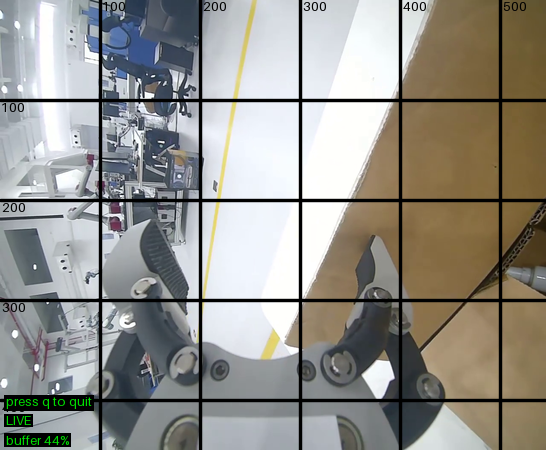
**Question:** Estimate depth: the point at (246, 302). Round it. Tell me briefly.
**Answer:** 1.9 m.

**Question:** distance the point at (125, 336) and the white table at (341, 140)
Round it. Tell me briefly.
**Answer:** roughly 0.4 m

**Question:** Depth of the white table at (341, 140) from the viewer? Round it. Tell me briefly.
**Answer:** 0.4 m or so.

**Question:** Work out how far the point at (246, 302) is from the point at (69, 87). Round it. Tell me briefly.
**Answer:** Around 6.6 m.

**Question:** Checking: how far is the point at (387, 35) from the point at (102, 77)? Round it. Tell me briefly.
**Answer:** Roughly 6.9 m.

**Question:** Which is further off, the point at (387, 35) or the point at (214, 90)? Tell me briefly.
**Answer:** Probably the point at (214, 90).

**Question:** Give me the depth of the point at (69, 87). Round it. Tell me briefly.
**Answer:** Maybe 4.5 m.

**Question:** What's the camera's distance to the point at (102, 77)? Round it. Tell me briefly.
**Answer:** Close to 4.6 m.

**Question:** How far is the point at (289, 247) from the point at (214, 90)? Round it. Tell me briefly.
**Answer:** Around 2.5 m, point to point.

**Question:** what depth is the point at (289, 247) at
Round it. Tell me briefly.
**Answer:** 0.5 m.

